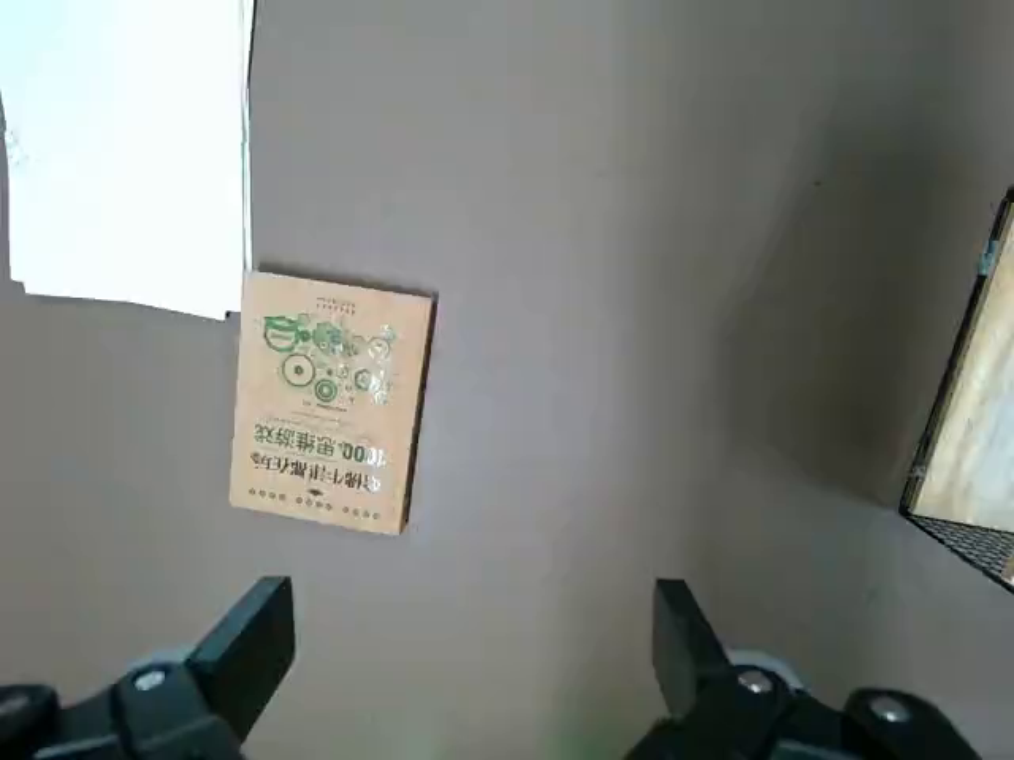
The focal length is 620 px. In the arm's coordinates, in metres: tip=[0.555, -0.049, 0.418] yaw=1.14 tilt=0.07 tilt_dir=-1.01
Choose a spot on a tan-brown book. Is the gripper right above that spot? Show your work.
Tan-brown book: pixel (333, 355)
Spot straight below the gripper: (526, 359)
Error right in the picture ≈ -0.177 m
Error up in the picture ≈ 0.006 m
Picture right, in the arm's axes = (cos(yaw), sin(yaw)) = (cos(1.14), sin(1.14)) = (0.418, 0.909)
Picture up, in the arm's axes = (-sin(yaw), cos(yaw)) = (-0.909, 0.418)
Move = error right × picture right + error up × picture up = -0.177 × (0.418, 0.909) + 0.006 × (-0.909, 0.418) = (-0.079, -0.158) m
New position = tip + move = (0.555, -0.049) + (-0.079, -0.158) = (0.476, -0.207) m
Distance to move = √((-0.079)² + (-0.158)²) = 0.177 m
Lined up (within 0.02 m)? 0.177 ≥ 0.02, so no
